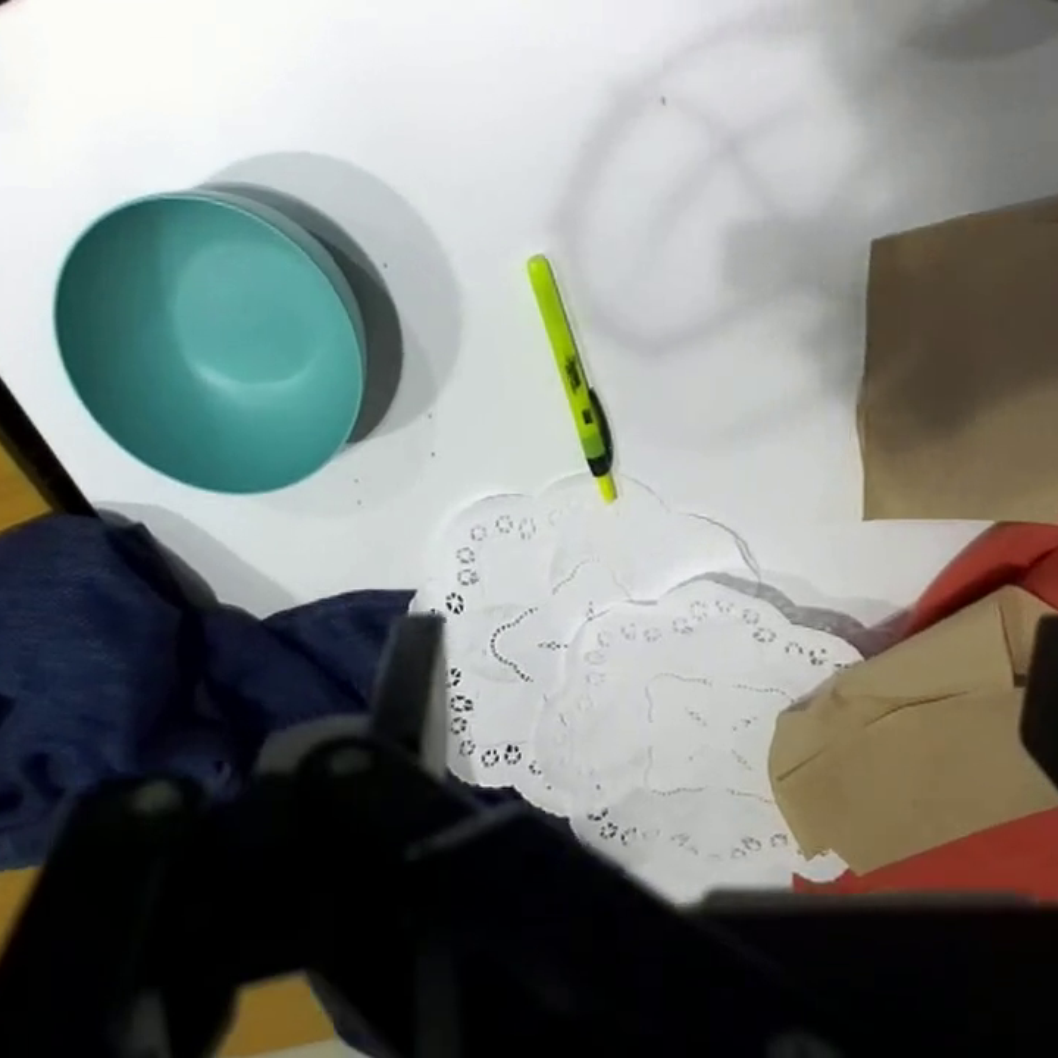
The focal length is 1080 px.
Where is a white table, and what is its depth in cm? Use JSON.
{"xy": [494, 105], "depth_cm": 55.9}
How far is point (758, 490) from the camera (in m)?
0.67
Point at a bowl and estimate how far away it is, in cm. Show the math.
Pixel: (215, 344)
Endpoints: (198, 189), (223, 493)
Span in the image = √((223 - 198)² + (493 - 189)²) = 305 px
Physical span ≈ 16.7 cm
Depth = focal length · physical span / span in the image = 1080 · 16.7 / 305 = 59.1 cm
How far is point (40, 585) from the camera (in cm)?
64.9
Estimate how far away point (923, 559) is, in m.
0.68
